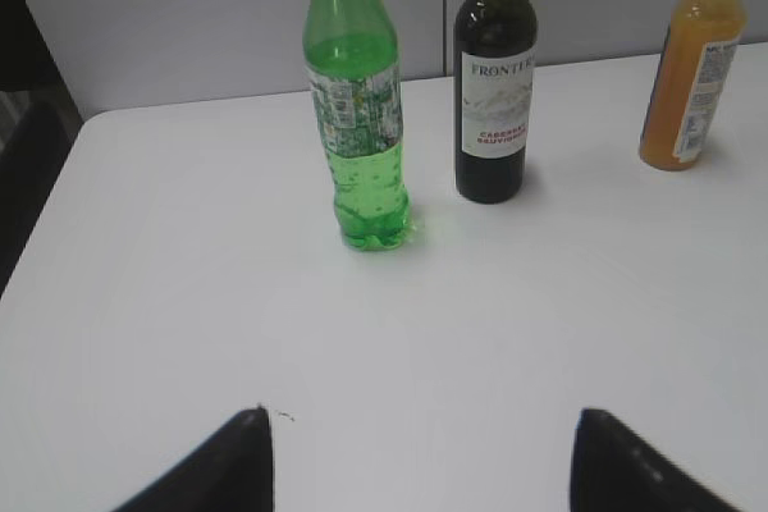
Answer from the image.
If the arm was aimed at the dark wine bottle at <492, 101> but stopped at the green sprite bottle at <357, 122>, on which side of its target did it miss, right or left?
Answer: left
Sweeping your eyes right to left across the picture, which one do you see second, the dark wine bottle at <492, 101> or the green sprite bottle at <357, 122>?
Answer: the green sprite bottle
